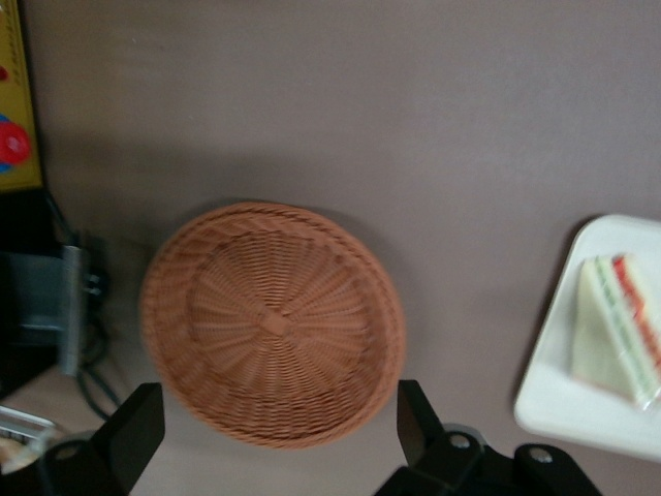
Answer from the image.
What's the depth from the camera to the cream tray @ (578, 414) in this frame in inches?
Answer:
18.7
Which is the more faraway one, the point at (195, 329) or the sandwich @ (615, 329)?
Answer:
point at (195, 329)
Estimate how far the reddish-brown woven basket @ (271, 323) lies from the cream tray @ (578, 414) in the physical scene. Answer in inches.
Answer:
15.1
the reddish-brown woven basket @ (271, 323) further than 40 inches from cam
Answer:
nope
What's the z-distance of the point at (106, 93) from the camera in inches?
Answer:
17.3
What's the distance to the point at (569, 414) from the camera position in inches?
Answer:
18.8
